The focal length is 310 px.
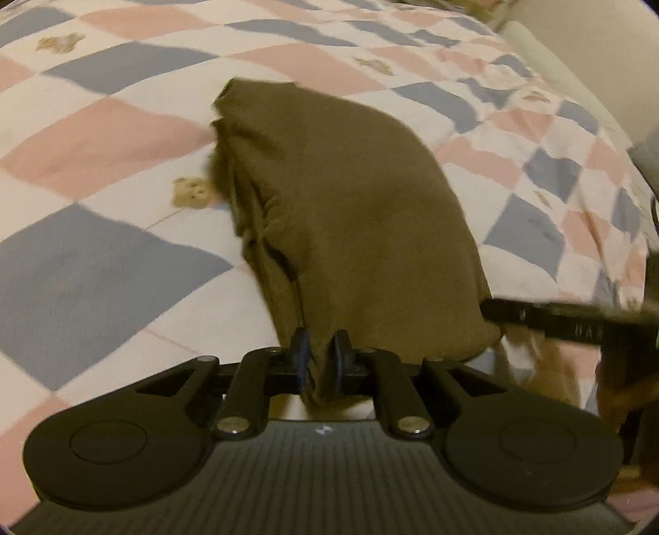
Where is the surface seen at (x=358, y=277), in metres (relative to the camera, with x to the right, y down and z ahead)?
(0.019, 0.007, 0.169)

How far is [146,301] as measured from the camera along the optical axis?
0.155 metres

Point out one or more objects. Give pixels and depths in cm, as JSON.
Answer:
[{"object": "small printed teddy bear", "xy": [194, 192], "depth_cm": 20.4}]

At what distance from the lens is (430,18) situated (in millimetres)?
715

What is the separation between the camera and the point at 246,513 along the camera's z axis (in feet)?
0.123

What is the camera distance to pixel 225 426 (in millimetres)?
59

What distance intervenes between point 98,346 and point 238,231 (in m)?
0.114

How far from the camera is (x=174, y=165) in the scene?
211mm

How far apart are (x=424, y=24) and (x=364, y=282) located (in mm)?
976

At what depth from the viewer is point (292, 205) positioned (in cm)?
17.2

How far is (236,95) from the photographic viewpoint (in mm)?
184

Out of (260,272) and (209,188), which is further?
(209,188)

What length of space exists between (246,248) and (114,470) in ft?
0.513

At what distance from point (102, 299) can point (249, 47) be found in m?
0.346

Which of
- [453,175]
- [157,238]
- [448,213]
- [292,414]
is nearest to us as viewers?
[292,414]

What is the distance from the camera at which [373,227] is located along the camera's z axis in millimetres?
187

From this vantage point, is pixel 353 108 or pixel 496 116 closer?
pixel 353 108

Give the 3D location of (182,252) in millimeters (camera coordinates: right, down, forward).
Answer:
(-89, -8, 178)
